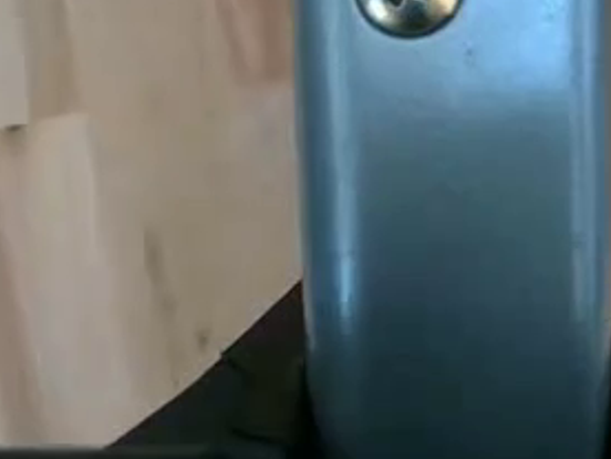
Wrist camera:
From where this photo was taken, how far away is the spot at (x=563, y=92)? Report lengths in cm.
It's 6.2 cm away.

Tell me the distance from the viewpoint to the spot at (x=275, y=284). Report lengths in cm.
It's 20.3 cm away.

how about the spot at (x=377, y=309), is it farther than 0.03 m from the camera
Yes

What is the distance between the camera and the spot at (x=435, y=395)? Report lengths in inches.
Somewhere near 2.6 in.

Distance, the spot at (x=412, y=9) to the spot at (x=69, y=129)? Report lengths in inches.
They're about 6.6 in apart.

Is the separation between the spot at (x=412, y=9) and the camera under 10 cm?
Yes

